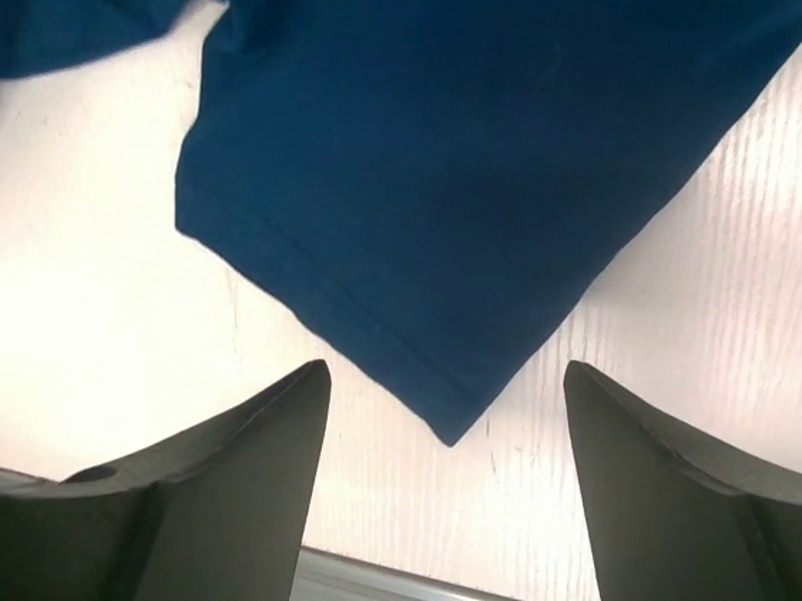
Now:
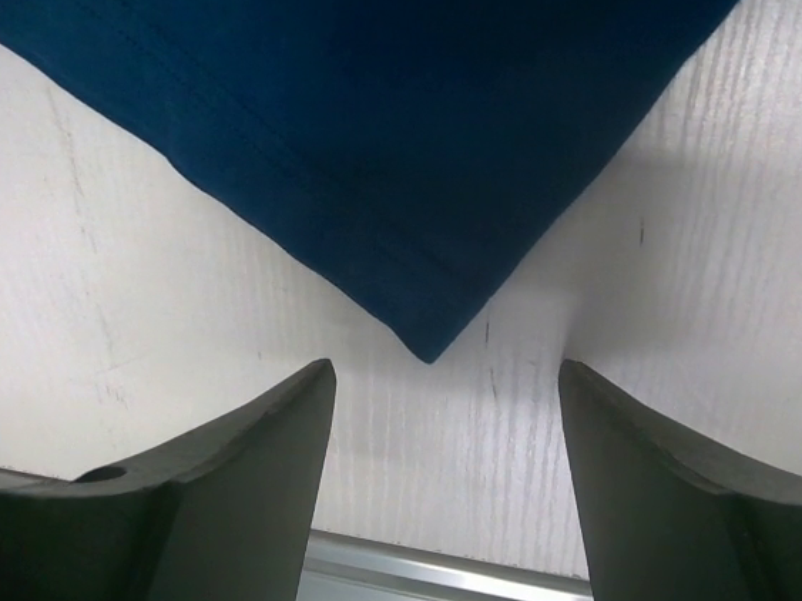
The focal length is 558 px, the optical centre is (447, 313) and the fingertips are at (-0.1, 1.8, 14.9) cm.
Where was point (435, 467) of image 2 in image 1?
[456, 520]
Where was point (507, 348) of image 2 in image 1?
[501, 437]
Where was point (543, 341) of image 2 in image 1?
[525, 432]
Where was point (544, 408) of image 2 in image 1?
[527, 480]
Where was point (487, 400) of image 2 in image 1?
[490, 473]
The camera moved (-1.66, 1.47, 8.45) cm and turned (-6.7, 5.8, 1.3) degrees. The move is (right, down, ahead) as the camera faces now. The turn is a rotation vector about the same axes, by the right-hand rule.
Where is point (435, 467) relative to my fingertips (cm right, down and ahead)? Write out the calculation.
Same point in image 1: (456, 520)
Lens distortion: small
Without the rotation = (456, 520) rotated by (6.7, -5.8, -1.3) degrees = (404, 449)
Disparity in x = 404 − 435 = -31 px
Pixels from centre = 404 − 447 = -43 px
Depth = (focal length × move right − pixels from centre × move ahead) / disparity = (558 × (-1.66) − (-43) × 8.45) / (-31) = (-926.28 − (-363.35)) / (-31) = -562.93 / (-31) = 18.2 cm
Right of the camera = (x − centre x) × depth / focal length = (435 − 447) × 18.2 / 558 = -0.4 cm
Down from the camera = (y − centre y) × depth / focal length = (467 − 313) × 18.2 / 558 = 5.0 cm
Offset = (right, down, depth) − fingertips = (-0.4, 5.0, 18.2) − (-0.1, 1.8, 14.9) = (-0.3, 3.2, 3.3) cm
Between the fingers? no
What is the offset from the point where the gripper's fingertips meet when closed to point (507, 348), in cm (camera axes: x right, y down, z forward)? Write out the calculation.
Same point in image 1: (501, 437)
Lens distortion: small
Without the rotation = (501, 437) rotated by (6.7, -5.8, -1.3) degrees = (446, 369)
Disparity in x = 446 − 507 = -61 px
Pixels from centre = 446 − 447 = -1 px
Depth = (focal length × move right − pixels from centre × move ahead) / disparity = (558 × (-1.66) − (-1) × 8.45) / (-61) = (-926.28 − (-8.45)) / (-61) = -917.83 / (-61) = 15.0 cm
Right of the camera = (x − centre x) × depth / focal length = (507 − 447) × 15.0 / 558 = 1.6 cm
Down from the camera = (y − centre y) × depth / focal length = (348 − 313) × 15.0 / 558 = 0.9 cm
Offset = (right, down, depth) − fingertips = (1.6, 0.9, 15.0) − (-0.1, 1.8, 14.9) = (1.7, -0.9, 0.1) cm
Between the fingers? maybe
